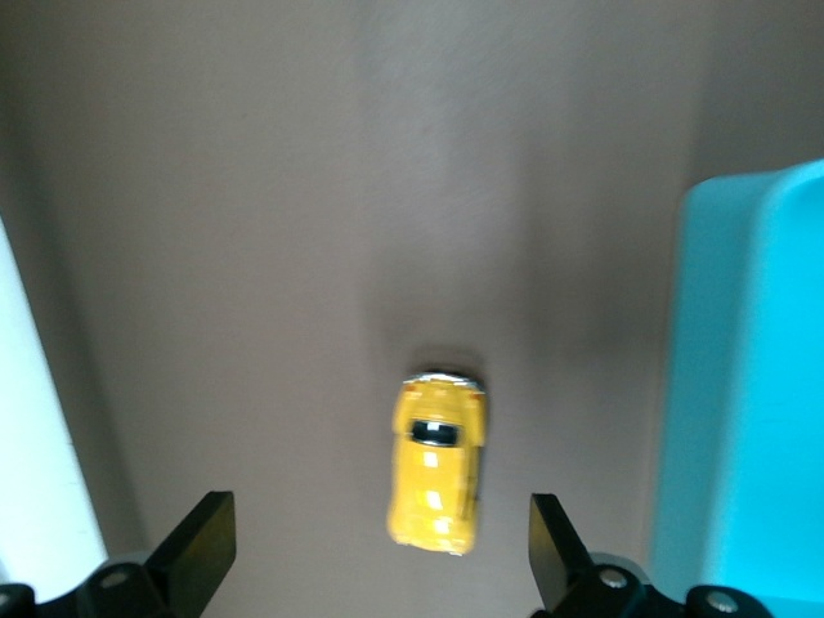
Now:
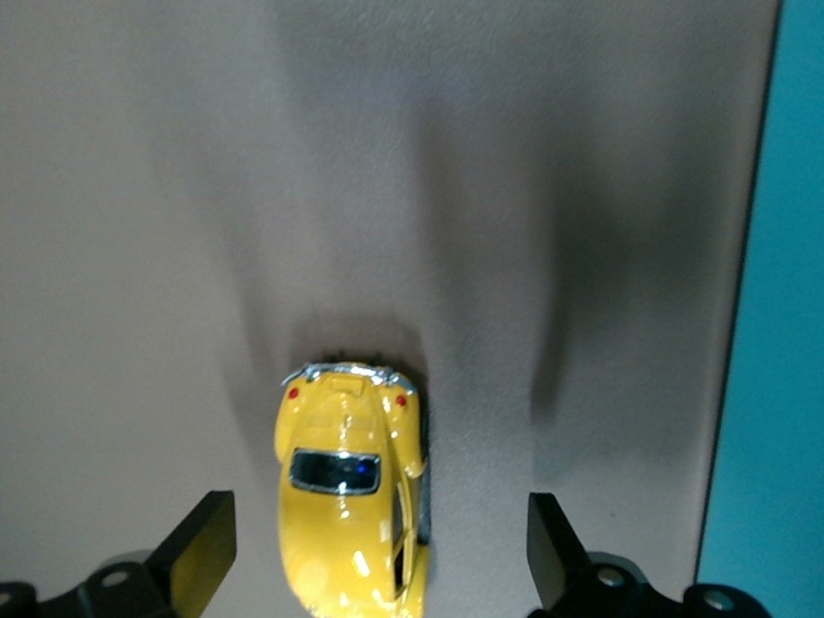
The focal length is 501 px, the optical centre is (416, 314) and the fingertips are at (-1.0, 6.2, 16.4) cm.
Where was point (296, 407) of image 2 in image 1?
[414, 396]
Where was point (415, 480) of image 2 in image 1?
[479, 448]
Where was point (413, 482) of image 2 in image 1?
[478, 448]
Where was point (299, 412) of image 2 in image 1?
[416, 399]
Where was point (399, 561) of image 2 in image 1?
[467, 496]
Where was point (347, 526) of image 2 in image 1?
[440, 465]
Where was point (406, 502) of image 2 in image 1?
[473, 460]
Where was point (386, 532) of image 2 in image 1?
[463, 473]
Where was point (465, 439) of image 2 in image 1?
[508, 429]
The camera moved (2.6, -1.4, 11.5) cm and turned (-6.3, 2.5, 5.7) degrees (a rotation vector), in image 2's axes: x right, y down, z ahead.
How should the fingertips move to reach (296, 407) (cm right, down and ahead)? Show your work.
Same point in image 1: (414, 396)
Lens distortion: small
With the camera's turn undone = (414, 396) rotated by (6.3, -2.5, -5.7) degrees = (398, 341)
Shift in x = 398 − 296 = 102 px
Pixels from centre = 398 − 416 = -18 px
Depth = (focal length × move right − pixels from centre × move ahead) ÷ shift = (501 × 2.6 − (-18) × 11.5) ÷ 102 = (1302.6 − (-207)) ÷ 102 = 1509.6 ÷ 102 = 14.8 cm
Right of the camera = (x − centre x) × depth ÷ focal length = (296 − 416) × 14.8 ÷ 501 = -3.5 cm
Down from the camera = (y − centre y) × depth ÷ focal length = (407 − 314) × 14.8 ÷ 501 = 2.7 cm
From the fingertips = (right, down, depth) − fingertips = (-3.5, 2.7, 14.8) − (-1.0, 6.2, 16.4) = (-2.5, -3.5, -1.6) cm
Is that point where the fingertips would close? no
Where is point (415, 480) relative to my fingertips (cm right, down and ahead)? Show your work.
Same point in image 1: (479, 448)
Lens distortion: small
With the camera's turn undone = (479, 448) rotated by (6.3, -2.5, -5.7) degrees = (466, 384)
Shift in y = 384 − 480 = -96 px
Pixels from centre = 384 − 314 = 70 px
Depth = (focal length × move down − pixels from centre × move ahead) ÷ shift = (501 × (-1.4) − 70 × 11.5) ÷ (-96) = (-701.4 − 805) ÷ (-96) = -1506.4 ÷ (-96) = 15.7 cm
Right of the camera = (x − centre x) × depth ÷ focal length = (415 − 416) × 15.7 ÷ 501 = 0.0 cm
Down from the camera = (y − centre y) × depth ÷ focal length = (480 − 314) × 15.7 ÷ 501 = 5.2 cm
From the fingertips = (right, down, depth) − fingertips = (0.0, 5.2, 15.7) − (-1.0, 6.2, 16.4) = (1.0, -1.0, -0.7) cm
Is that point where the fingertips would close? maybe
